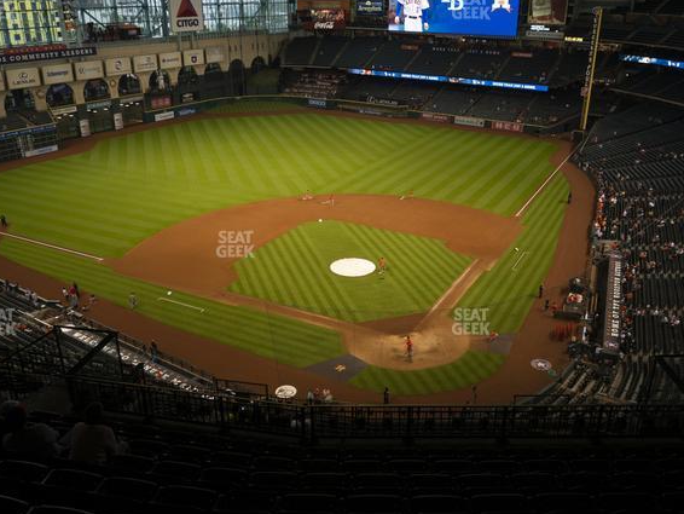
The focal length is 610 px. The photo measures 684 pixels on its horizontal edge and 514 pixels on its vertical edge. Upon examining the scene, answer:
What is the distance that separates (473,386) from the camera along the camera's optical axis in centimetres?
2503

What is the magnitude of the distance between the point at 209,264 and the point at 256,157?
74.1 ft

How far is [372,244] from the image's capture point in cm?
3836

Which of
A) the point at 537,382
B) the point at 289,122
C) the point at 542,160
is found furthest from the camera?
the point at 289,122

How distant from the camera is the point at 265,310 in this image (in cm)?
3100

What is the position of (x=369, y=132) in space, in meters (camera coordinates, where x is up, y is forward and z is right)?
(13.33, 65.19, 2.93)

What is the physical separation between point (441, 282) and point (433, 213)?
11076 millimetres

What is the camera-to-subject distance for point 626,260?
33.7 meters

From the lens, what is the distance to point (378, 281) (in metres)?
33.4

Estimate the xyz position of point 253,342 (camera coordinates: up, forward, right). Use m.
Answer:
(-4.04, 28.52, -4.17)

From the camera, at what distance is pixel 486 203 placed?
4500 centimetres

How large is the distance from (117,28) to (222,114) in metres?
14.4

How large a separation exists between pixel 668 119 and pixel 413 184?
26.3 m

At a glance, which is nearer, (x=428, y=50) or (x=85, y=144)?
(x=85, y=144)

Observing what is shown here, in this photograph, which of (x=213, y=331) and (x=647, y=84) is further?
(x=647, y=84)

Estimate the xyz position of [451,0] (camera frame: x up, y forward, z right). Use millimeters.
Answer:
(30230, 71823, 12923)

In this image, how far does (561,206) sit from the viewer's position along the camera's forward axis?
145 ft

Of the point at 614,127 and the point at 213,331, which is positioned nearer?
the point at 213,331

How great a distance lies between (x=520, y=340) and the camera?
92.5 feet

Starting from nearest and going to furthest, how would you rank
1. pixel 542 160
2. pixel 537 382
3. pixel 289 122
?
pixel 537 382, pixel 542 160, pixel 289 122

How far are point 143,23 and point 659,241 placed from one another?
65.5 m

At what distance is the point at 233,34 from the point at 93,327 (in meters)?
58.1

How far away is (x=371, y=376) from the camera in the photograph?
25972 millimetres
